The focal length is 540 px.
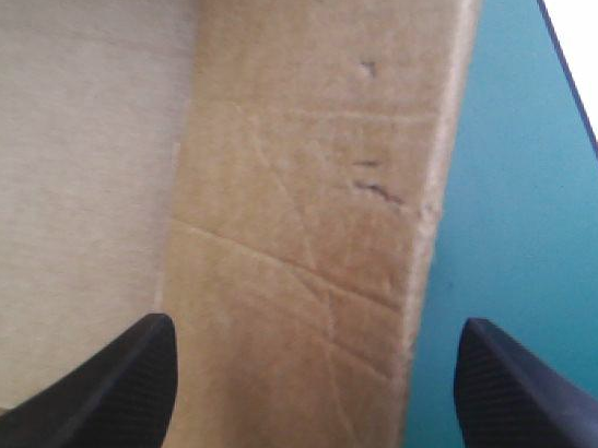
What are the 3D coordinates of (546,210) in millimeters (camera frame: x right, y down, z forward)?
(94, -5, 205)

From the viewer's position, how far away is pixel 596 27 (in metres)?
0.202

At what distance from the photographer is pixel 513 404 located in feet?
0.304

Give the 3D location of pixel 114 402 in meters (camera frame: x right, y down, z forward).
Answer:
(-0.030, 0.029, 0.090)

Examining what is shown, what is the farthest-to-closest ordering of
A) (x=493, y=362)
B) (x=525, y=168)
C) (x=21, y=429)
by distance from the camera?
1. (x=525, y=168)
2. (x=493, y=362)
3. (x=21, y=429)

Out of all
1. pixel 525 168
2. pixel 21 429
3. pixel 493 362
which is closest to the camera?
pixel 21 429

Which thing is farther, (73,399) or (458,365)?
(458,365)

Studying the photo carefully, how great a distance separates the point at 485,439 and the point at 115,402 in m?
0.068

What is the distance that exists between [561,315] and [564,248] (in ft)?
0.084

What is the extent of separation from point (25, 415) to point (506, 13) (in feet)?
0.650

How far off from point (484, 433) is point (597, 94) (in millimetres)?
155

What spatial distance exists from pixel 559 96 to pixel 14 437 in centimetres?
20.1

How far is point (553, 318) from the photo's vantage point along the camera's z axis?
207mm

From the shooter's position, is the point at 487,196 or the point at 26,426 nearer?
the point at 26,426

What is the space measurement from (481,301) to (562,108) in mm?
79

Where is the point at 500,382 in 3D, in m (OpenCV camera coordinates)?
(0.036, 0.029, 0.098)

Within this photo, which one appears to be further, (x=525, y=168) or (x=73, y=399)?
(x=525, y=168)

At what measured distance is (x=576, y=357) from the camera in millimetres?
208

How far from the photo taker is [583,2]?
7.94 inches

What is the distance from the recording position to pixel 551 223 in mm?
205

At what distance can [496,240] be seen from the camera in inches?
8.15

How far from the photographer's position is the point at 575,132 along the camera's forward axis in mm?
202

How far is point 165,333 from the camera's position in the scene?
113mm
